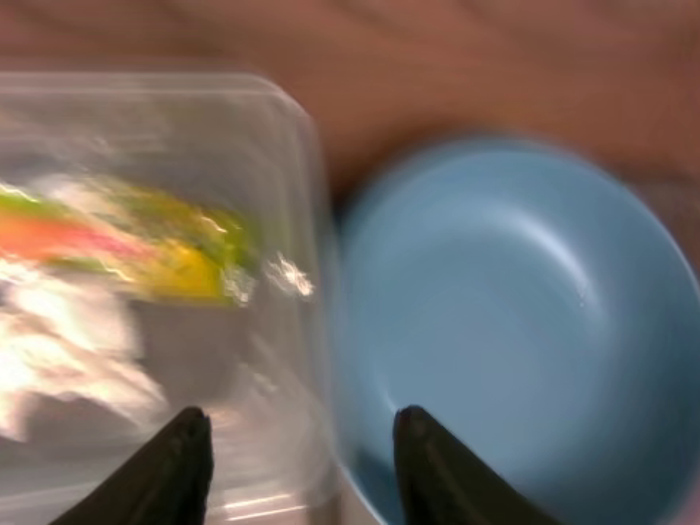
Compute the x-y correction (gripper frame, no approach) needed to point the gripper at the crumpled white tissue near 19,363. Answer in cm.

Left 11.8 cm, then down 5.4 cm.

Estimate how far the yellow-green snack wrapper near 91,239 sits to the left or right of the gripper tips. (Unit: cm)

Left 9.1 cm.

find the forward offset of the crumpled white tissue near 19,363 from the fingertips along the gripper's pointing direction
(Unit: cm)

Around 9.0 cm.

